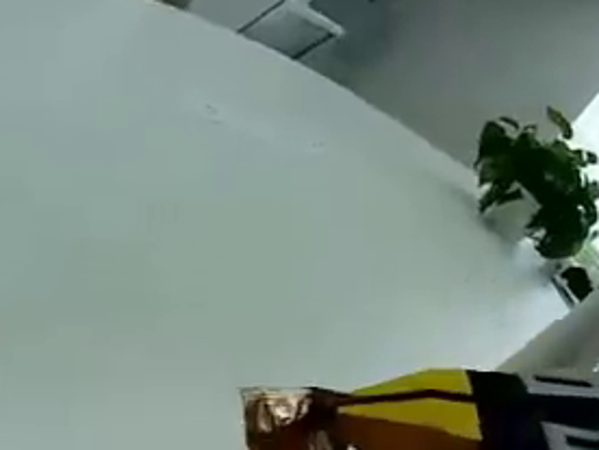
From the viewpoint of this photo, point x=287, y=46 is 136.5 cm away.
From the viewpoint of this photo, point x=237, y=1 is 270.3 cm away.
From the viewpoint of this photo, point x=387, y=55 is 308.3 cm away.
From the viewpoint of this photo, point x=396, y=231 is 52.2 cm away.
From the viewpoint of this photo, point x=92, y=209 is 23.8 cm away.
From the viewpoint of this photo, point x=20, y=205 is 20.6 cm away.
